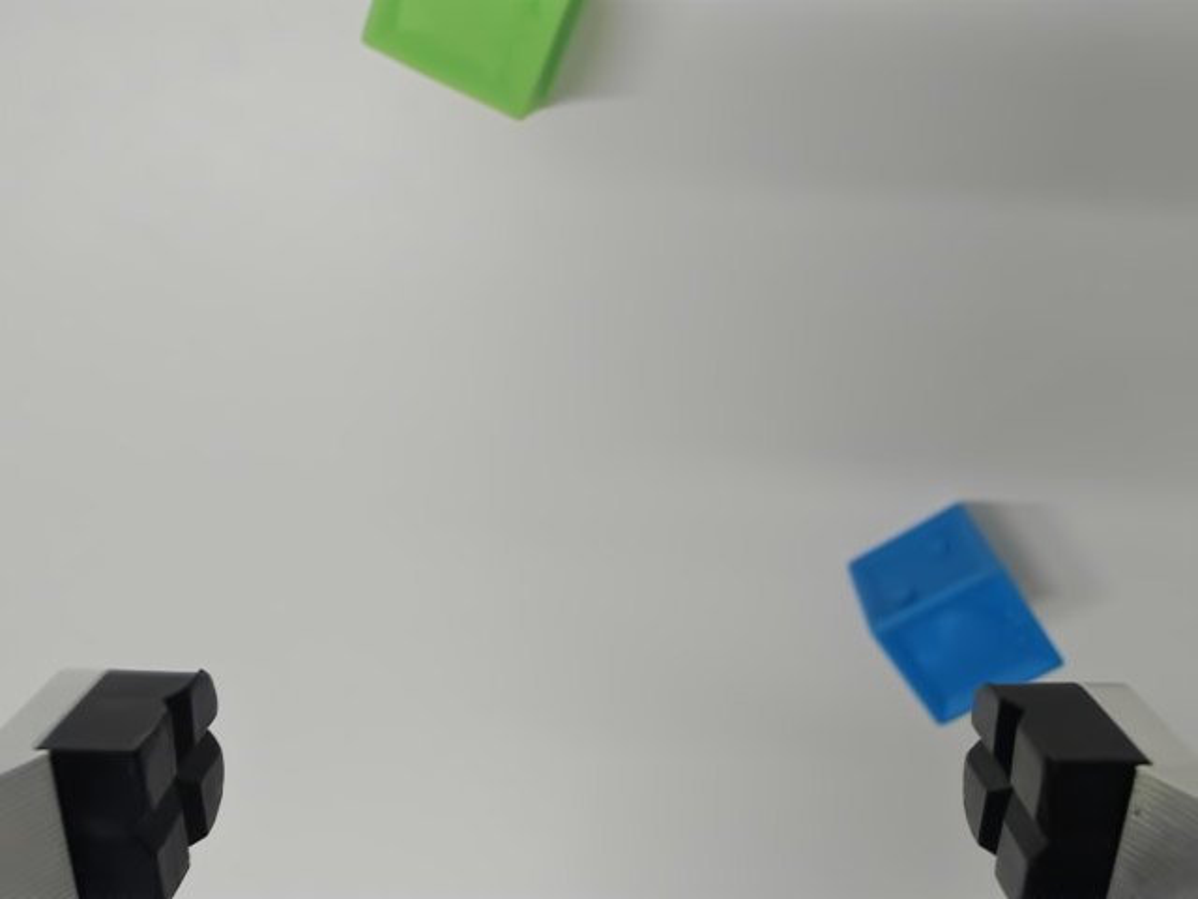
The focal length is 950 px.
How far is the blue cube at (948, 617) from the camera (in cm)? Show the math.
True size ~ 5.6 cm
Edge pixels: (885, 655), (1014, 578)
Size in pixels = sqrt((1014 - 885)**2 + (655 - 578)**2) = 150 px
Depth = focal length * true size / size in pixels = 950 * 5.6 / 150 = 35.5 cm
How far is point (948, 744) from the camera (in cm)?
44.7
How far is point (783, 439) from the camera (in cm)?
39.1
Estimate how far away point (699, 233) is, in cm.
36.0
